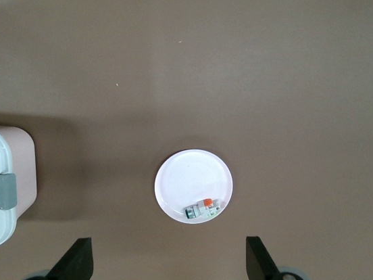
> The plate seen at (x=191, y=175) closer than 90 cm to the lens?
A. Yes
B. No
A.
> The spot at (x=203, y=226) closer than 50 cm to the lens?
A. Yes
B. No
B.
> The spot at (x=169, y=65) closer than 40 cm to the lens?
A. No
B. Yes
A.
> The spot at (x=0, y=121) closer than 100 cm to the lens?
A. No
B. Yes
B.
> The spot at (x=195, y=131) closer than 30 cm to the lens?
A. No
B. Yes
A.
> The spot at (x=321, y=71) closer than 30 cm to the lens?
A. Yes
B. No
B.
